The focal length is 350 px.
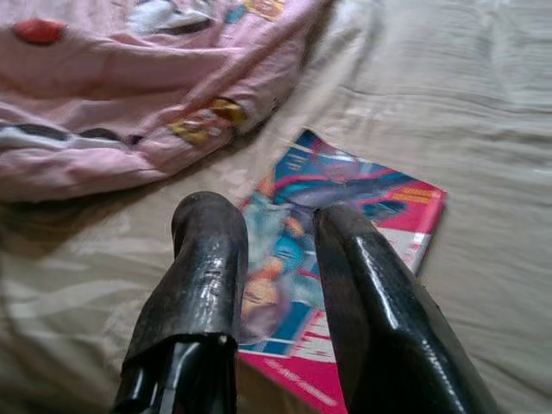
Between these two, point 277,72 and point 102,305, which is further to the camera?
point 277,72

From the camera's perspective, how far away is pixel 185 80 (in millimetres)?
385

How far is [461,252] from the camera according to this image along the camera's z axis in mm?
282

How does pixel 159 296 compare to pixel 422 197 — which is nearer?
pixel 159 296

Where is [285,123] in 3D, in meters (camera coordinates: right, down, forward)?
(0.017, -0.089, 0.389)

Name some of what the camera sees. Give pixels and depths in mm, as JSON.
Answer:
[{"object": "book", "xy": [362, 197], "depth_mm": 310}]

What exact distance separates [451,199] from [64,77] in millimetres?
416

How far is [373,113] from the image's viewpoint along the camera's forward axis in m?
0.397

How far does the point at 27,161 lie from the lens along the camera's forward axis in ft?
0.971

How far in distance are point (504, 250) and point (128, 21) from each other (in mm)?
515

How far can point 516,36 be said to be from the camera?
1.558 ft

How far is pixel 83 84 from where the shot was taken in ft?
1.229

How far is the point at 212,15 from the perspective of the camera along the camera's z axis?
0.465 metres

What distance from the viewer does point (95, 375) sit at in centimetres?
25.7

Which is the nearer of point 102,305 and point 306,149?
point 102,305

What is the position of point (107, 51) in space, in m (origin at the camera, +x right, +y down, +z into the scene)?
(-0.174, -0.162, 0.366)

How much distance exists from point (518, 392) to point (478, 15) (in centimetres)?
52.0

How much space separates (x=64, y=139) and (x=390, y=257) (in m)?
0.348
